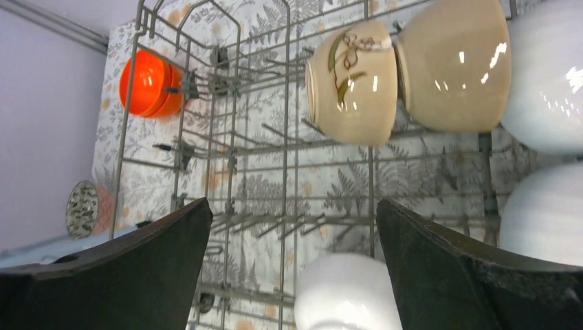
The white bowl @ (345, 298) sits 23 cm from the camera.
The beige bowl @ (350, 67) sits 23 cm from the camera.
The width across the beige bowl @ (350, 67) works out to 8 cm.
